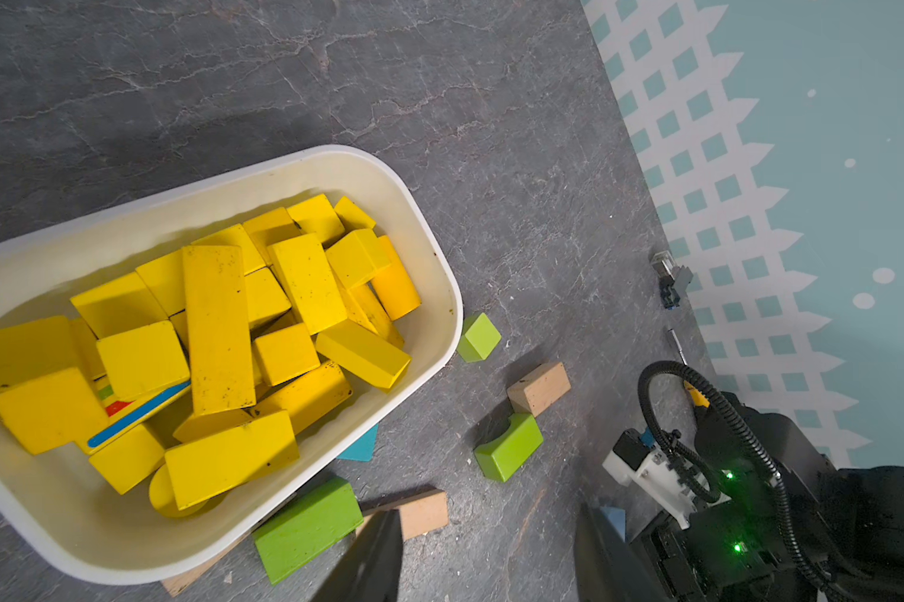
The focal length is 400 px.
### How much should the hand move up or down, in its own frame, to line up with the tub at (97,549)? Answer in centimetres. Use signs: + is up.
-8.3

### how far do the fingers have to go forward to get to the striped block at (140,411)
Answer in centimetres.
10.6

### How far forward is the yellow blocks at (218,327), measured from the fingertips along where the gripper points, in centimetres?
13.8

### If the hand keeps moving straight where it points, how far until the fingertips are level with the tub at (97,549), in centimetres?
5.2

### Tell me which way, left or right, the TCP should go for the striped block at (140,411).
left

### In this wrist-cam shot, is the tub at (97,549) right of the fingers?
no

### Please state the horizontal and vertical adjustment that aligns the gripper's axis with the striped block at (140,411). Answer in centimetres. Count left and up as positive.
(18.7, -5.5)

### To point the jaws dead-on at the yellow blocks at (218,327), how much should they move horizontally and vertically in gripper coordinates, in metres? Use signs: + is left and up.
(0.154, -0.025)

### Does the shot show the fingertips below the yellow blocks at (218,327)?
yes

